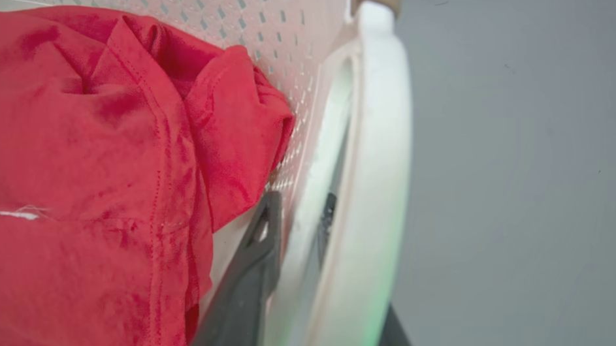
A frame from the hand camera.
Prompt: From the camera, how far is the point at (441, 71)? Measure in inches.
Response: I'd say 18.0 inches.

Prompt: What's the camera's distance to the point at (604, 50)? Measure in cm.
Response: Its depth is about 48.1 centimeters.

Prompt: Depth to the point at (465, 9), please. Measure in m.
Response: Around 0.472 meters.

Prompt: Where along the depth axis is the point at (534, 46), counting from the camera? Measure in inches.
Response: Roughly 18.6 inches.

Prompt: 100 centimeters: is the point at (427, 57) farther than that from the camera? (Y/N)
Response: N

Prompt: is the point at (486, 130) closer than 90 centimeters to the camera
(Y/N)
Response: Y

